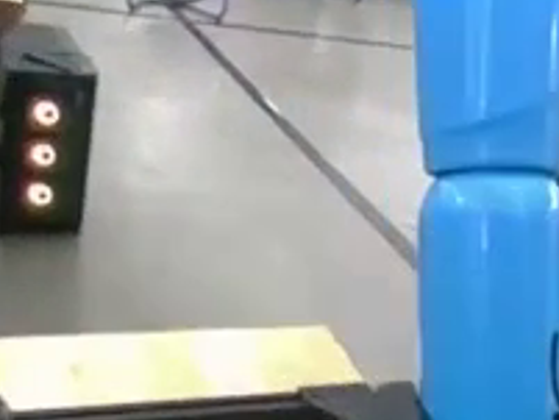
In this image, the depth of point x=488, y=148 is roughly 93 millimeters.
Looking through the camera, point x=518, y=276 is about 91 millimeters away.
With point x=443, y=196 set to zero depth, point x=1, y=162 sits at 2475 millimeters.
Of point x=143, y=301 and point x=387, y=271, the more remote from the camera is point x=387, y=271.
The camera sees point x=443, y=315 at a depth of 94 millimeters.
